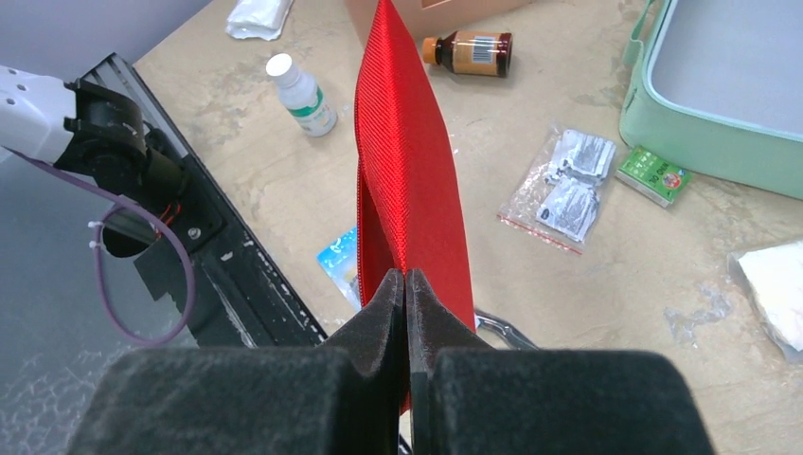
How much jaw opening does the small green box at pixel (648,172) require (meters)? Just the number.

0.037

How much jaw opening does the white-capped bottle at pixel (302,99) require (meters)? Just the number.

0.042

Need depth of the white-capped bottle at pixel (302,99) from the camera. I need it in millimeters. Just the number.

443

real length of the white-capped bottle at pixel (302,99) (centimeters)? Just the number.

10.3

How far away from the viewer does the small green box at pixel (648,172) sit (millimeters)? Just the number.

381

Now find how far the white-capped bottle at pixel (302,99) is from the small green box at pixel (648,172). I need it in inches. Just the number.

14.0

